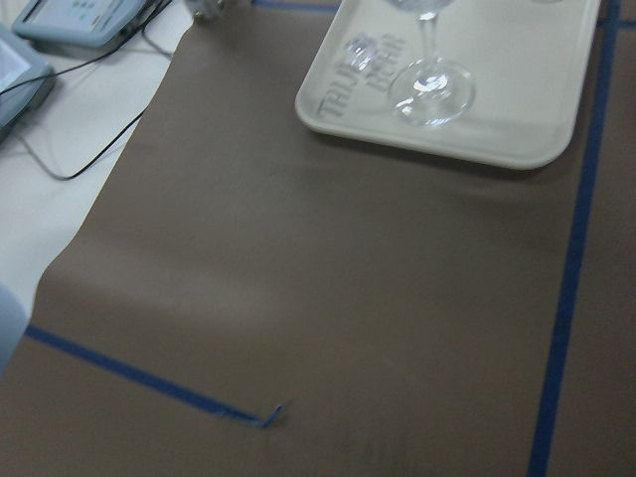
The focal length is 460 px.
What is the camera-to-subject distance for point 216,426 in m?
0.324

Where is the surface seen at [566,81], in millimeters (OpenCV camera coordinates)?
(193, -124, 358)

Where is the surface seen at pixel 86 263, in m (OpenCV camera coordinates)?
(-0.206, 0.020, 0.411)

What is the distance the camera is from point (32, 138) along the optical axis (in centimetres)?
54.8

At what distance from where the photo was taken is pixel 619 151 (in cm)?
32.8

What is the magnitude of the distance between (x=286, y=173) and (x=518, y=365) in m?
0.229

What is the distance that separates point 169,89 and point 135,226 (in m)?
0.155

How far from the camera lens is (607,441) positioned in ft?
0.863

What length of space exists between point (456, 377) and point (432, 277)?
0.069 meters

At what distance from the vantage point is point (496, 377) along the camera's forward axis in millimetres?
291

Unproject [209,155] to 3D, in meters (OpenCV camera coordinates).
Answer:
(-0.100, -0.079, 0.424)

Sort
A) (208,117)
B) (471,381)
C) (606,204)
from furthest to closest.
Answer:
(208,117) > (606,204) > (471,381)

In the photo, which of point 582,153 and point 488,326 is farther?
point 582,153

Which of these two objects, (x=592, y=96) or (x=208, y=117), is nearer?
(x=592, y=96)

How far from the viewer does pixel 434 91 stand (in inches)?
15.08

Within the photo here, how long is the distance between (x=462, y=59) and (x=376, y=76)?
7.4cm

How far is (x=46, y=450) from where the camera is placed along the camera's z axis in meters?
0.351

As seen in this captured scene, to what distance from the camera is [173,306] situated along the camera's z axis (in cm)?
37.1

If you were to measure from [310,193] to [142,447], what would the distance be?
228mm

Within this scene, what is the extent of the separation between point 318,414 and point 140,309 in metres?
0.171

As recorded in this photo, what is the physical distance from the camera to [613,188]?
319mm

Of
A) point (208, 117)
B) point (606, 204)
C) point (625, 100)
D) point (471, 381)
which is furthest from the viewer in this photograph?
point (208, 117)

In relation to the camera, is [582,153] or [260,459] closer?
[260,459]
